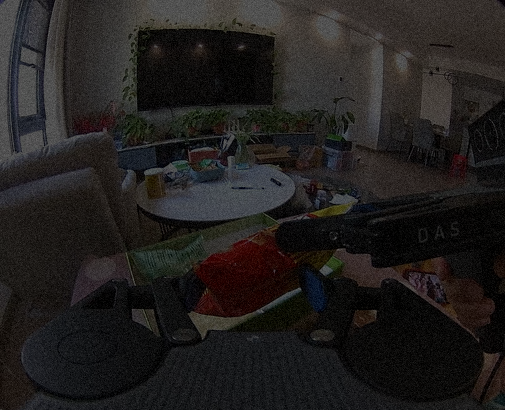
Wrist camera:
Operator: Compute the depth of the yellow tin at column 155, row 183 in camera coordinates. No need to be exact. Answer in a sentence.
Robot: Measured from the camera, the yellow tin at column 155, row 183 is 3 feet away.
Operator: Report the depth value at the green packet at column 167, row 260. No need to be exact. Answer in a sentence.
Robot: The picture puts the green packet at column 167, row 260 at a depth of 1 foot.
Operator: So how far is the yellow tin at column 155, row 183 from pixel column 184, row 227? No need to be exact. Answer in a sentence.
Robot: distance from the yellow tin at column 155, row 183 to pixel column 184, row 227 is roughly 1 foot
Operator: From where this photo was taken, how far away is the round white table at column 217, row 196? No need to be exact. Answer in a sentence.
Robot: The camera sees the round white table at column 217, row 196 at a depth of 3 feet.
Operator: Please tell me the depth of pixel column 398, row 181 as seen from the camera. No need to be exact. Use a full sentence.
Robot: The distance between the camera and pixel column 398, row 181 comes out to 9 feet.
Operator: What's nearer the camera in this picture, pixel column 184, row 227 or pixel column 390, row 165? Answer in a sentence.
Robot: Looking at pixel column 184, row 227 and pixel column 390, row 165, the camera sits closer to pixel column 184, row 227.
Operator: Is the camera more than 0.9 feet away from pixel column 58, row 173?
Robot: Yes
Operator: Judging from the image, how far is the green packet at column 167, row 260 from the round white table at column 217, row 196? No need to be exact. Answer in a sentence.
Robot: The segment joining the green packet at column 167, row 260 and the round white table at column 217, row 196 has a length of 2 feet.
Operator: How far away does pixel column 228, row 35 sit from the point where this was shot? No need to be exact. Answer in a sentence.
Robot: The picture puts pixel column 228, row 35 at a depth of 7 feet.
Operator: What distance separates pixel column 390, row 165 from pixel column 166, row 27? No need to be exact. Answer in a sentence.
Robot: From pixel column 390, row 165 to pixel column 166, row 27 it is 12 feet.
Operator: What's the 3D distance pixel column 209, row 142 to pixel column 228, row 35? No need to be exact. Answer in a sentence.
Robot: The distance of pixel column 209, row 142 from pixel column 228, row 35 is about 4 feet.
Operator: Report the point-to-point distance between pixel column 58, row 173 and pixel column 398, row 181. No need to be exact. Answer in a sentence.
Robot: Measured in 3D, the distance from pixel column 58, row 173 to pixel column 398, row 181 is 11 feet.
